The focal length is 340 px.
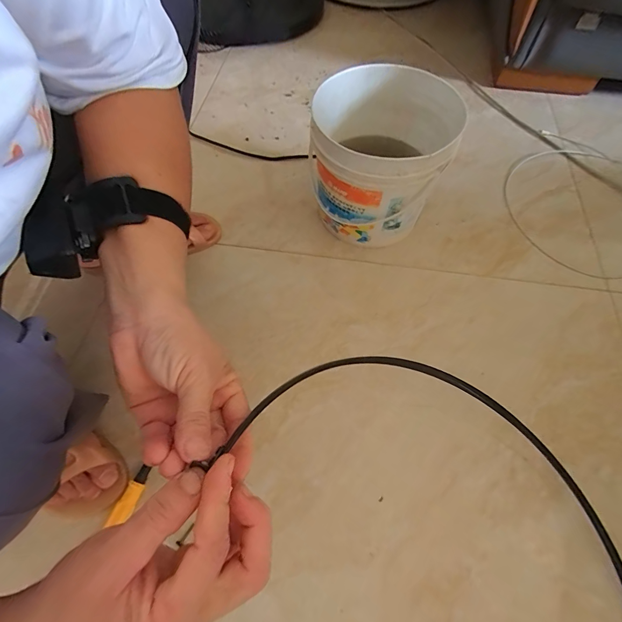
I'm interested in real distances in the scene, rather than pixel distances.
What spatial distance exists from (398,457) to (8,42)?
1.579ft

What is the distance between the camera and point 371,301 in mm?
535

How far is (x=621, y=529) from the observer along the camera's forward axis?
393mm

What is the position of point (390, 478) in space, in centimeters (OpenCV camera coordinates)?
(9.7, 20.4, 41.2)

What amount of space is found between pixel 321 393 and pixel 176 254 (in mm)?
287

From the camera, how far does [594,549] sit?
38.0cm

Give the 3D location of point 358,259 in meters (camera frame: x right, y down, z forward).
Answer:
(0.081, -0.088, 0.578)

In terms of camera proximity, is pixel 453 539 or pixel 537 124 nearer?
pixel 453 539

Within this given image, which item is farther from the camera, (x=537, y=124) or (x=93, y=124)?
(x=537, y=124)

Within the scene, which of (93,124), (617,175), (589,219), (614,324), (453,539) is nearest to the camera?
(93,124)

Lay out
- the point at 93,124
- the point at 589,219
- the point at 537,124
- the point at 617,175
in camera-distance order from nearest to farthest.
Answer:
1. the point at 93,124
2. the point at 589,219
3. the point at 617,175
4. the point at 537,124

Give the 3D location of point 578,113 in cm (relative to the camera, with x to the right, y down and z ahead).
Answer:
(61.2, -45.3, 77.1)

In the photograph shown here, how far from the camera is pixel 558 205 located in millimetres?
622

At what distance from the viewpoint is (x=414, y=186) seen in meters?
0.458

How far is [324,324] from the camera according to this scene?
1.710ft

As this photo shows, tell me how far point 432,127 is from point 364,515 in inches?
22.12

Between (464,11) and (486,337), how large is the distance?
101.9 cm

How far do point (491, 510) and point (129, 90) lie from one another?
548 millimetres

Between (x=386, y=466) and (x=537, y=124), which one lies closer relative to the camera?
(x=386, y=466)

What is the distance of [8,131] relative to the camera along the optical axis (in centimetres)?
16.2

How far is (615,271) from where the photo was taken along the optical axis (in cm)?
55.8

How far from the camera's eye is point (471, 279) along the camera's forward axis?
1.814ft

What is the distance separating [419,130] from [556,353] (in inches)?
15.76
